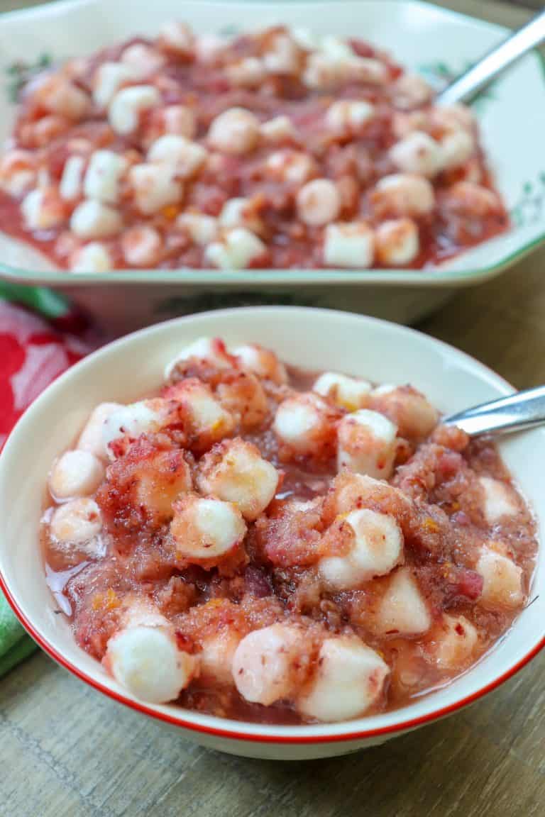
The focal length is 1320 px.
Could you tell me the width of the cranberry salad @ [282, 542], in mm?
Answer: Roughly 89 millimetres
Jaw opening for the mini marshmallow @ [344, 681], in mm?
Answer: Roughly 12 millimetres
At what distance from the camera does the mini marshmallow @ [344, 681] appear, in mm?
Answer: Roughly 221 millimetres
